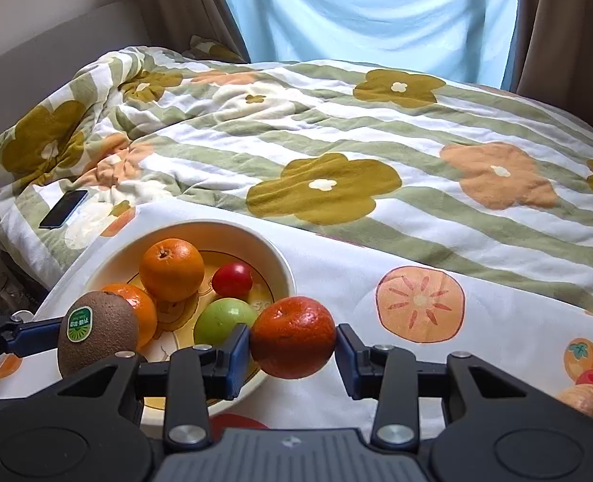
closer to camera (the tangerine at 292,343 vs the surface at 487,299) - the tangerine at 292,343
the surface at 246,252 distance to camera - 32.0 cm
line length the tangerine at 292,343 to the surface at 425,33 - 147.6 cm
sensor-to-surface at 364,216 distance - 60.5 cm
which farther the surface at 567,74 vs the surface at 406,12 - the surface at 406,12
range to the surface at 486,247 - 56.0 cm
